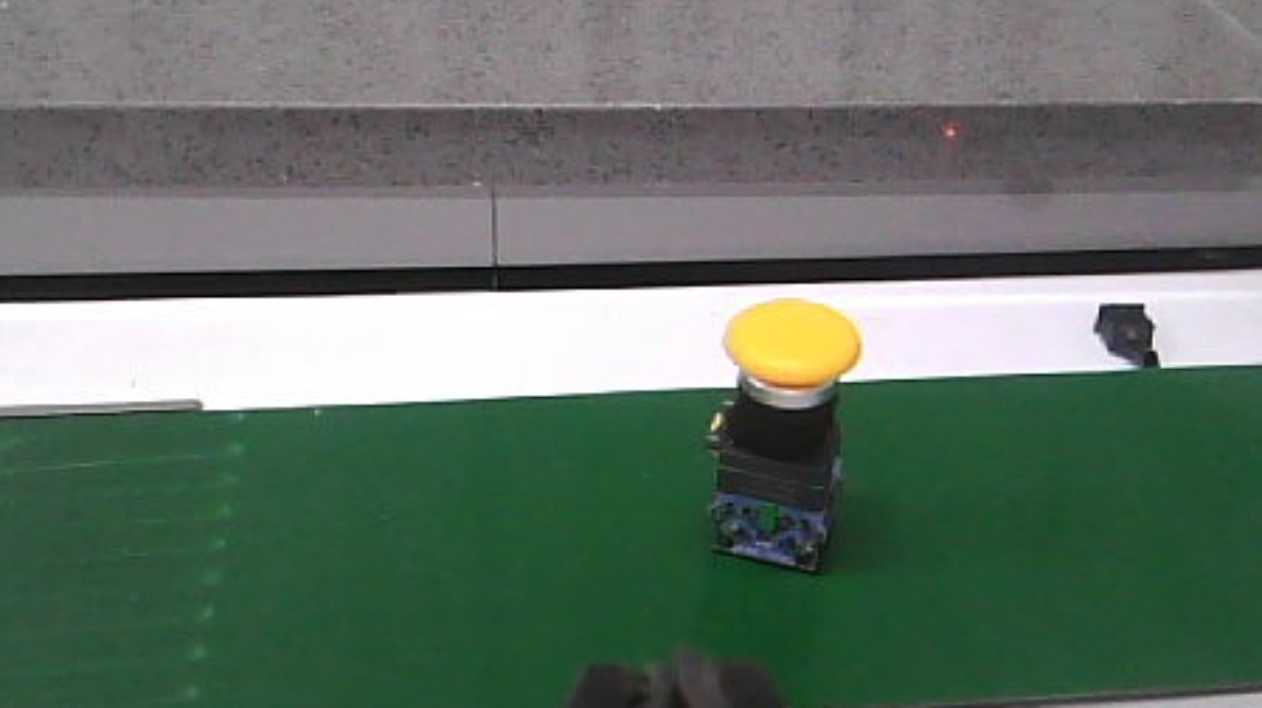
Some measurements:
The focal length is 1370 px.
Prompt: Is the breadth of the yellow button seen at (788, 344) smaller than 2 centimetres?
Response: No

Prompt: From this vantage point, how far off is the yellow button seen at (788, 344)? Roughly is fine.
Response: Roughly 38 centimetres

